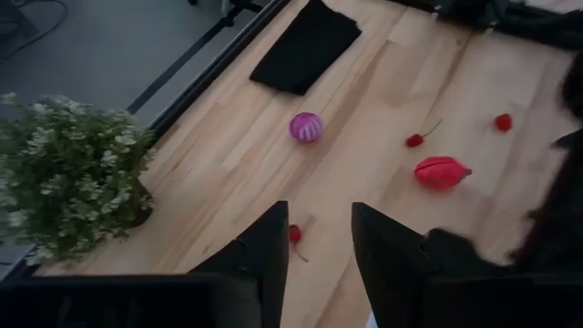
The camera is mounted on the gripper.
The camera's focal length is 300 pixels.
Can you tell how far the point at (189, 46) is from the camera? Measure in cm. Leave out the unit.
191.2
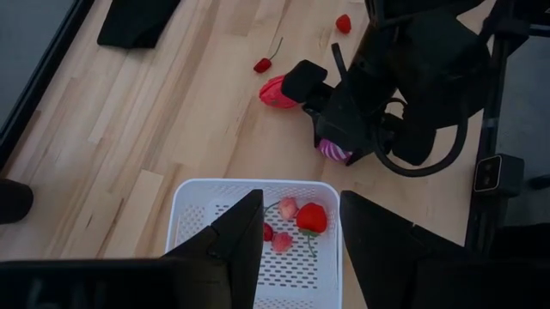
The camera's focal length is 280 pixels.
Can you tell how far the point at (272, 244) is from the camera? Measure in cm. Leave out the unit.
37.1
